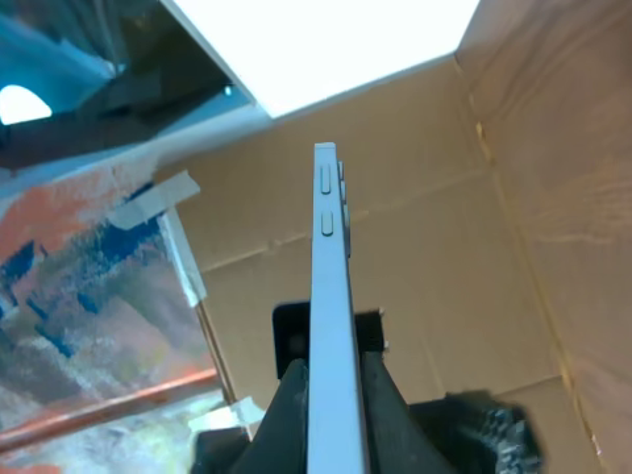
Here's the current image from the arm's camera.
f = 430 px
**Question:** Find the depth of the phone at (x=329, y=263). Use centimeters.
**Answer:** 10.0

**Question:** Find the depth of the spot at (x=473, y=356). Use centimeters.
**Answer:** 75.9

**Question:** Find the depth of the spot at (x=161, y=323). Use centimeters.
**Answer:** 82.0

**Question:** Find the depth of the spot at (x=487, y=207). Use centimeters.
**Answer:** 75.0

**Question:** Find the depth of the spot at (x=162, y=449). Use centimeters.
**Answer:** 83.6

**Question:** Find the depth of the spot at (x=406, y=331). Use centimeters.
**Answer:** 77.2

